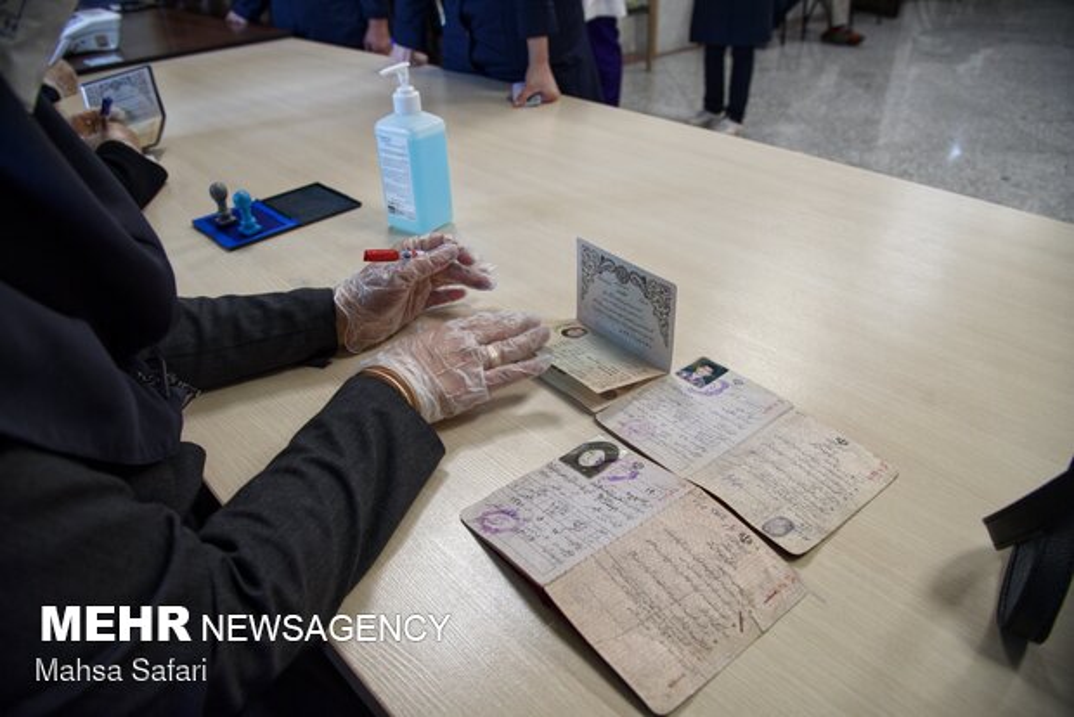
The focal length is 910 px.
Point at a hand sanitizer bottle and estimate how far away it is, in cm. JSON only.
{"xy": [413, 160], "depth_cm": 91.5}
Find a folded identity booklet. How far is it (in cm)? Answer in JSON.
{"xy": [612, 329], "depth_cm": 76.1}
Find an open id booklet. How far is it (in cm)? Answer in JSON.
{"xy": [752, 452], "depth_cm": 64.9}
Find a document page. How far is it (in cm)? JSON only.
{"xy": [572, 508], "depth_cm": 61.6}
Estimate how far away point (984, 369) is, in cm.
71.9
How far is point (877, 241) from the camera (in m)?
0.896
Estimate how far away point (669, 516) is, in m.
0.605
